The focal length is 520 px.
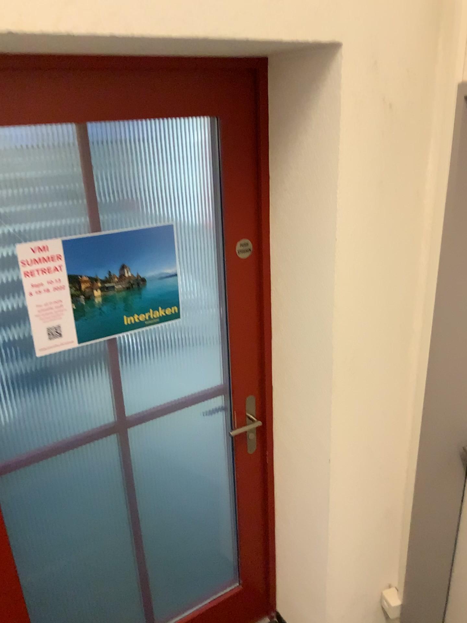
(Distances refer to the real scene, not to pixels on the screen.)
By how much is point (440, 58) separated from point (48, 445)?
1.49m

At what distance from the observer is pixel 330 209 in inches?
52.2

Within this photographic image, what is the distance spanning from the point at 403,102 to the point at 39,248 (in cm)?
98

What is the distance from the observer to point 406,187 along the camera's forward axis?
1.41 m

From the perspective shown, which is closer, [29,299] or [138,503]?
[29,299]

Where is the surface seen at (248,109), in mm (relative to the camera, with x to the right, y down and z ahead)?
(43, -543, 1441)

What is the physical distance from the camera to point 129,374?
2814mm

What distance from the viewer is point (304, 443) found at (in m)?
1.65

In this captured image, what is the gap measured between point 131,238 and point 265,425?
2.77 feet

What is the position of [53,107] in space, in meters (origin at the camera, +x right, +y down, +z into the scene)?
(-0.40, -0.44, 1.17)

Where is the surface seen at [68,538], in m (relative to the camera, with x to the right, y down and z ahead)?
(-0.50, 0.70, 1.56)

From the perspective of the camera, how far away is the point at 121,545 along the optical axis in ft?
5.45

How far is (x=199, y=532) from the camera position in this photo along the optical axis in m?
1.86

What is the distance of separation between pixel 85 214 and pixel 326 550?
1.31 meters

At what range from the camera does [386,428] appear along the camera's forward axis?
169 cm

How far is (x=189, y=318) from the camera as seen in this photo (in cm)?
180

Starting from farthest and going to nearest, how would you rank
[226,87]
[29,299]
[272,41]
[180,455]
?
1. [180,455]
2. [226,87]
3. [29,299]
4. [272,41]

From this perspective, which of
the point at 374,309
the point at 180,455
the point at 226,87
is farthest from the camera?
the point at 180,455

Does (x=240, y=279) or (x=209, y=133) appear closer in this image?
(x=209, y=133)

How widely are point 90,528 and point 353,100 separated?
1426 millimetres

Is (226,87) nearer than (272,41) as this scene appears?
No

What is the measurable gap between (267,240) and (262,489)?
3.08 feet

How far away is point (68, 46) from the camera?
1023mm
